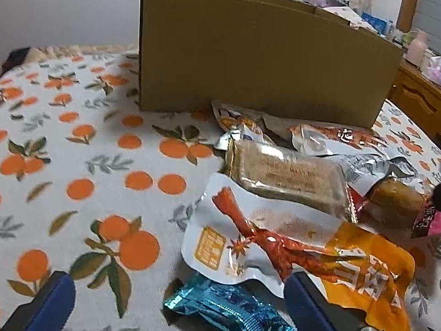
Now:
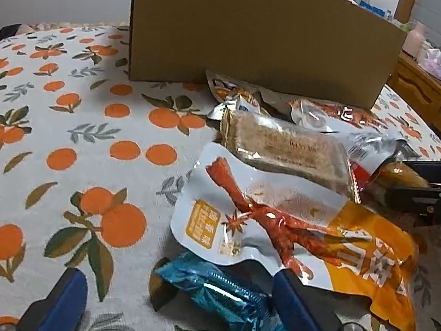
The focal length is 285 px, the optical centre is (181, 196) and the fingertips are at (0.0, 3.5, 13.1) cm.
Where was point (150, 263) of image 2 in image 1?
[164, 284]
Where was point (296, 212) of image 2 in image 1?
[295, 235]
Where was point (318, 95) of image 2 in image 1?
[320, 118]
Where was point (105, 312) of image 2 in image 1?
[125, 327]
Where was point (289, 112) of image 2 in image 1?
[290, 138]
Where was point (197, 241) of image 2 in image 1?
[205, 264]
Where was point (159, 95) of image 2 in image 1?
[168, 126]
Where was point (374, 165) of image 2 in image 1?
[366, 187]
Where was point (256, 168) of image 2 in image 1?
[259, 195]
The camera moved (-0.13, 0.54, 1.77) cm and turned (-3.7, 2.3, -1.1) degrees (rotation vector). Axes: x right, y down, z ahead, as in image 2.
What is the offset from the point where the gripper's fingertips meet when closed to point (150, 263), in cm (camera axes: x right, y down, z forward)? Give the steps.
In image 1: (164, 284)
Lens distortion: small
With the camera's turn undone = (164, 284) rotated by (3.7, -2.3, 1.1) degrees = (151, 264)
Disparity in x = 151 − 150 = 1 px, too small to triangulate
Depth ≈ 13.4 cm
Right of the camera ≈ -1.5 cm
Down from the camera ≈ 3.3 cm
Offset = (right, down, depth) − fingertips = (-1.5, 3.3, 13.4) − (0.0, 3.5, 13.1) = (-1.5, -0.2, 0.3) cm
Between the fingers? yes
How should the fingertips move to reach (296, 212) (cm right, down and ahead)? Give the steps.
In image 1: (295, 235)
Lens distortion: small
With the camera's turn undone = (295, 235) rotated by (3.7, -2.3, 1.1) degrees = (281, 218)
Disparity in x = 281 − 296 = -15 px
Pixels from centre = 281 − 181 = 100 px
Depth = (focal length × move right − pixels from centre × move ahead) / disparity = (285 × (-0.13) − 100 × 1.77) / (-15) = (-37.05 − 177) / (-15) = -214.05 / (-15) = 14.3 cm
Right of the camera ≈ 6.1 cm
Down from the camera ≈ 0.9 cm
Offset = (right, down, depth) − fingertips = (6.1, 0.9, 14.3) − (0.0, 3.5, 13.1) = (6.1, -2.6, 1.2) cm
Between the fingers? no
